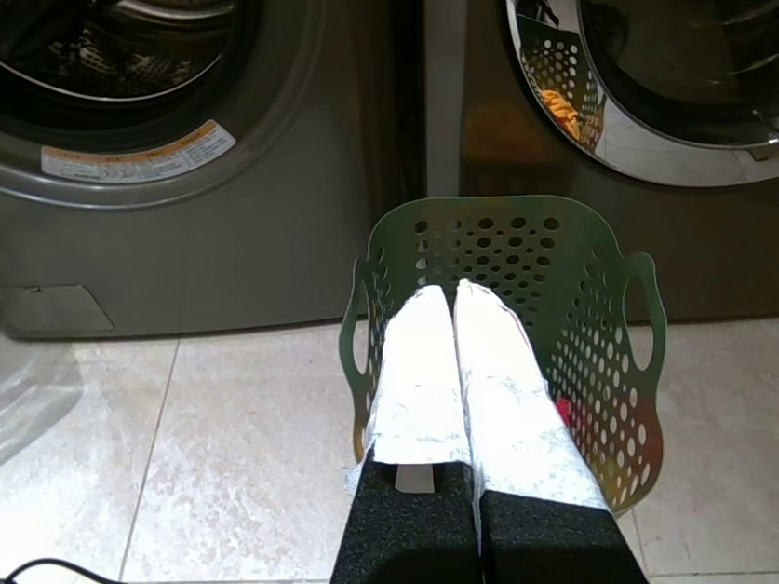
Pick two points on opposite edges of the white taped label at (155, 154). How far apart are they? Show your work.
Physical span ≈ 25.0 cm
Endpoints: (44, 172), (235, 142)
Span in the image = √((235 - 44)² + (172 - 142)²) = 193 px
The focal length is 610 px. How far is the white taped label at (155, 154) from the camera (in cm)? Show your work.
Distance = focal length × physical span / span in the image = 610 × 25.0 / 193 = 79.0 cm
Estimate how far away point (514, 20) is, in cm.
60.2
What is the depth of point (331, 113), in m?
0.716
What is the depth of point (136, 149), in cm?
76.3
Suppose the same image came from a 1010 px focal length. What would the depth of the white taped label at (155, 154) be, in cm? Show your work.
Distance = focal length × physical span / span in the image = 1010 × 25.0 / 193 = 130.8 cm
